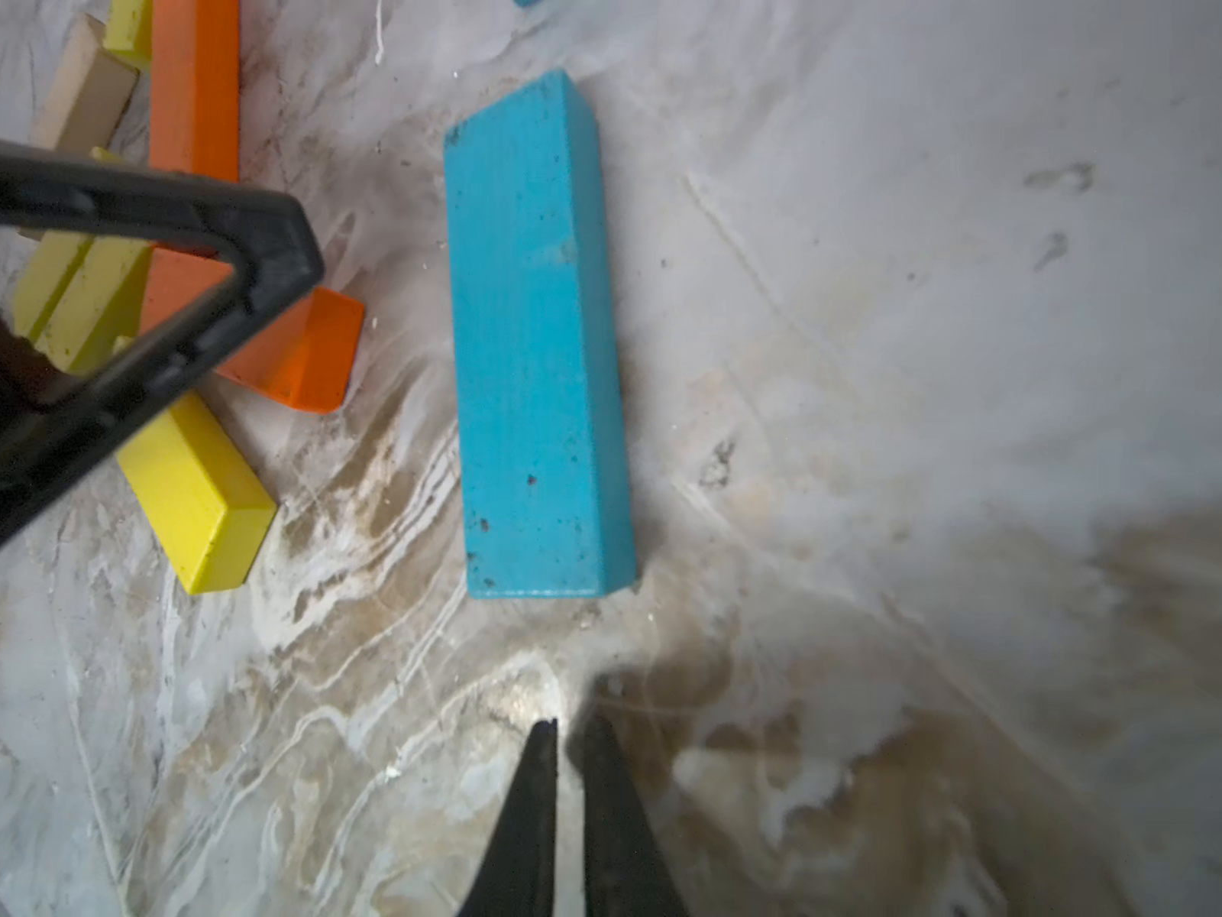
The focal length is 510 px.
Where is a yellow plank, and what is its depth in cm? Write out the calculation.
Pixel: (209, 507)
Endpoints: (154, 530), (247, 465)
Size in pixels = sqrt((247 - 154)**2 + (530 - 465)**2) = 113 px
Real size ~ 3.2 cm
Depth = focal length * real size / size in pixels = 510 * 3.2 / 113 = 14.4 cm
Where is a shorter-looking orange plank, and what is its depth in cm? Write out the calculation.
Pixel: (204, 52)
Endpoints: (150, 89), (238, 90)
Size in pixels = sqrt((238 - 150)**2 + (90 - 89)**2) = 88 px
Real size ~ 3.0 cm
Depth = focal length * real size / size in pixels = 510 * 3.0 / 88 = 17.4 cm
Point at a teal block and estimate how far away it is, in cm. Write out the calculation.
Pixel: (545, 469)
Endpoints: (516, 91), (554, 595)
Size in pixels = sqrt((554 - 516)**2 + (595 - 91)**2) = 505 px
Real size ~ 8.7 cm
Depth = focal length * real size / size in pixels = 510 * 8.7 / 505 = 8.8 cm
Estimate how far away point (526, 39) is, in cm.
11.6
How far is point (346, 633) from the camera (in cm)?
13.2
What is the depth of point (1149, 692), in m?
0.063
